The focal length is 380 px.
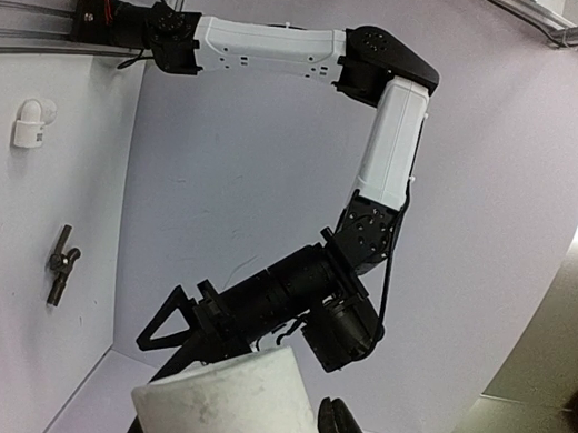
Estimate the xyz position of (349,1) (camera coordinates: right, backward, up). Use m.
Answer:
(0.115, -0.619, 0.390)

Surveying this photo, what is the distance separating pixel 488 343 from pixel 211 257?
2.195ft

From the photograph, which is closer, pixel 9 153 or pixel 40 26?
pixel 40 26

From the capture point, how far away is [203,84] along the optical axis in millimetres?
664

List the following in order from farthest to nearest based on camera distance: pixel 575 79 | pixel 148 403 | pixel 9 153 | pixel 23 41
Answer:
pixel 575 79
pixel 9 153
pixel 23 41
pixel 148 403

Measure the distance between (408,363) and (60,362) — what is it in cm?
76.9

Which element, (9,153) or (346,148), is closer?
(9,153)

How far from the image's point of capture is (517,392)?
1280 mm

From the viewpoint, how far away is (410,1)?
60.9 cm

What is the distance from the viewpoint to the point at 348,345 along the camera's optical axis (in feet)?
1.18

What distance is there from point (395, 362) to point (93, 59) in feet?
2.80

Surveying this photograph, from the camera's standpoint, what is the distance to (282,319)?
36.4cm

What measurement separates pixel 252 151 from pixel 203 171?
0.334 feet

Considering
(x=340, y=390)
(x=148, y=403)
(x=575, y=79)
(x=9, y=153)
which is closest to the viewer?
(x=148, y=403)

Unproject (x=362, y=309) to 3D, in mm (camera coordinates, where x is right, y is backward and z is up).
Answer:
(74, -370, -92)

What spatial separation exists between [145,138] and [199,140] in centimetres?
11.2

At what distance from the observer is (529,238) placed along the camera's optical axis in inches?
28.41

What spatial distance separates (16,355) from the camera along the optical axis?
19.84 inches

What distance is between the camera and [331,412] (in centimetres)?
8.3

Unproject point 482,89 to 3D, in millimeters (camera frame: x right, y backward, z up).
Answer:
(375, -648, 244)

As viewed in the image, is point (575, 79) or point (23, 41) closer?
point (23, 41)

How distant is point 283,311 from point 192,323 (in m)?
0.09

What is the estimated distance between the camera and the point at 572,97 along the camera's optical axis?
632 mm
